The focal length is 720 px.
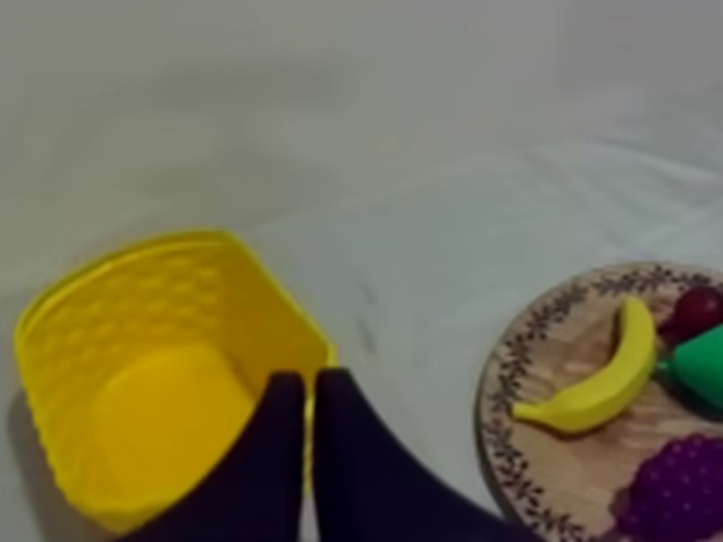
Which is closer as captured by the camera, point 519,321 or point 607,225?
point 519,321

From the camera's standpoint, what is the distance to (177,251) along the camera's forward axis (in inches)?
21.97

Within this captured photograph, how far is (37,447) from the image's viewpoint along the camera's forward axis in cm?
53.4

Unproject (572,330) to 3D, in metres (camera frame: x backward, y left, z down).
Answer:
(-0.586, -0.179, 0.051)

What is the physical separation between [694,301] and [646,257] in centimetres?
11.5

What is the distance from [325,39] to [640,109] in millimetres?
440

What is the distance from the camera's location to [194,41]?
0.62 m

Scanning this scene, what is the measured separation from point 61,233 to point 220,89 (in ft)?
0.70

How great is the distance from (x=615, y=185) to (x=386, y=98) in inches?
10.51

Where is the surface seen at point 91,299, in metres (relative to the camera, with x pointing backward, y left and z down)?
(-0.541, 0.215, 0.024)

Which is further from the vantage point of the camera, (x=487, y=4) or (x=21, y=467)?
(x=487, y=4)

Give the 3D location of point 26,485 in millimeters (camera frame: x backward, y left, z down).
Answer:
(-505, 263, 175)

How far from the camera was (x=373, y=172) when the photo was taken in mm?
765

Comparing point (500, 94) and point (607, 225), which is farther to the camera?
point (500, 94)

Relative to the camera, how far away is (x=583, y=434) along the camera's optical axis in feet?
1.69

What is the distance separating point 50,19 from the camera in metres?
0.56

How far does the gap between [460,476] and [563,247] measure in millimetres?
275

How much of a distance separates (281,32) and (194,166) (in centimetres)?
15.8

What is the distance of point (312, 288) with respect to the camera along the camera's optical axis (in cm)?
65.9

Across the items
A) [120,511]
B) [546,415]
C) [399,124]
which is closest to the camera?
[120,511]

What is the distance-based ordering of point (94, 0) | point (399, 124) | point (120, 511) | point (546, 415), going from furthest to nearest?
point (399, 124) → point (94, 0) → point (546, 415) → point (120, 511)

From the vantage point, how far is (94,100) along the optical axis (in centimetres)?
61.2

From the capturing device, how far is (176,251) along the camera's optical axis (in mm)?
557
